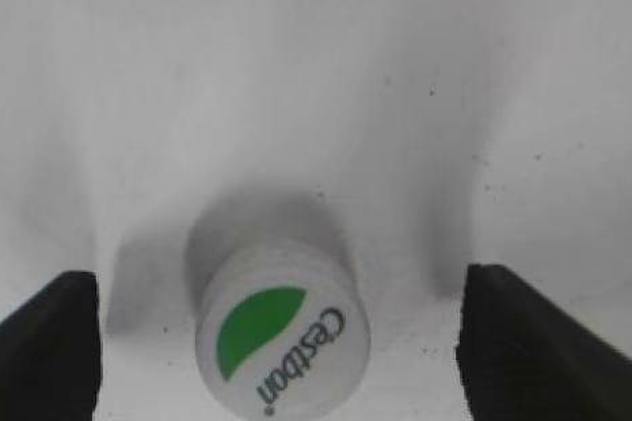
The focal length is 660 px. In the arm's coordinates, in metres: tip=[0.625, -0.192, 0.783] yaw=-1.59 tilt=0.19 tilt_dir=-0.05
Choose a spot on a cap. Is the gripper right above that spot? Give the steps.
Cap: at (280, 343)
Going straight down, the gripper lands at: (284, 319)
Error right in the image ≈ 0.000 m
Error up in the image ≈ 0.000 m
Image right, in the arm's axes = (cos(yaw), sin(yaw)) = (cos(-1.59), sin(-1.59)) = (-0.019, -1.000)
Image up, in the arm's axes = (-sin(yaw), cos(yaw)) = (1.000, -0.019)
Move = error right * image right + error up * image up = 0.000 * (-0.019, -1.000) + 0.000 * (1.000, -0.019) = (0.000, 0.000) m
Target = tip + move = (0.625, -0.192) + (0.000, 0.000) = (0.625, -0.192) m
Distance to move = sqrt(0.000^2 + 0.000^2) = 0.000 m
Lined up (within 0.02 m)? 0.000 < 0.02, so yes
